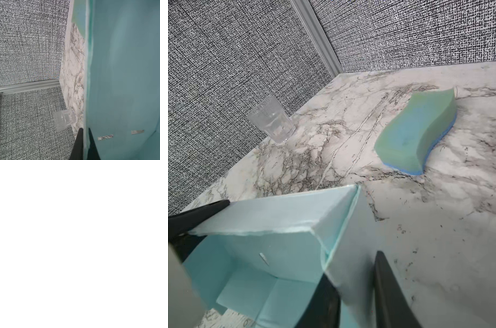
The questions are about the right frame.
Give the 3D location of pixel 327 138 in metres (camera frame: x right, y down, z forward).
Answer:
(-0.008, -0.049, 0.376)

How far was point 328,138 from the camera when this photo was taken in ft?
1.221

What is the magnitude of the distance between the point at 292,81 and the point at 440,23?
486mm

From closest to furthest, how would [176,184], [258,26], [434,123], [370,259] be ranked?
[370,259]
[434,123]
[258,26]
[176,184]

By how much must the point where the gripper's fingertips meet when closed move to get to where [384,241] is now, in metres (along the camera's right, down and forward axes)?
(0.038, 0.022, 0.078)

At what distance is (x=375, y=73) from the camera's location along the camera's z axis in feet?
1.522

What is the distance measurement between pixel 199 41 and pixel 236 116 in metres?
0.194

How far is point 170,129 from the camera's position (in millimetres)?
571

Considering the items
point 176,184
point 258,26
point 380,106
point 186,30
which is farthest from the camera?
point 176,184

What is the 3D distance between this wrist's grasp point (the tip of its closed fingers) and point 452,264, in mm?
88

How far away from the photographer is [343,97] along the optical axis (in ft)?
1.551

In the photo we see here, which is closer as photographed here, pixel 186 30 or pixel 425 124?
pixel 425 124

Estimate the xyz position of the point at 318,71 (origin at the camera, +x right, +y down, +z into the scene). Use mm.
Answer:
(-45, -321, 684)

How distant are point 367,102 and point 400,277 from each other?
12.35 inches

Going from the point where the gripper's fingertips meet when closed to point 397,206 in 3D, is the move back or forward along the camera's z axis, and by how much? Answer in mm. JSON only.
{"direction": "forward", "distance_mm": 91}

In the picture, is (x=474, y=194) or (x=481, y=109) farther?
(x=481, y=109)

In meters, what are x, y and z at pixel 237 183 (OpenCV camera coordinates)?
(-0.222, 0.042, 0.483)

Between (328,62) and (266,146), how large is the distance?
1.202 feet

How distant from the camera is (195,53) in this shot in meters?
0.541

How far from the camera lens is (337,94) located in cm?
51.1

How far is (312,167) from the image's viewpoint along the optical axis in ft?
1.105

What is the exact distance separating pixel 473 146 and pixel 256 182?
400 millimetres

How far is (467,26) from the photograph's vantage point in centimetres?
27.3

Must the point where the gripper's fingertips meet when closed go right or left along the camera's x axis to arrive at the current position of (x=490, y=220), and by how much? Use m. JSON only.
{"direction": "right", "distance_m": 0.112}

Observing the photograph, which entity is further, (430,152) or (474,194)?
(430,152)

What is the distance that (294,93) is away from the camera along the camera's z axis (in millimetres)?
673

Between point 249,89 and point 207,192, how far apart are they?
30.8cm
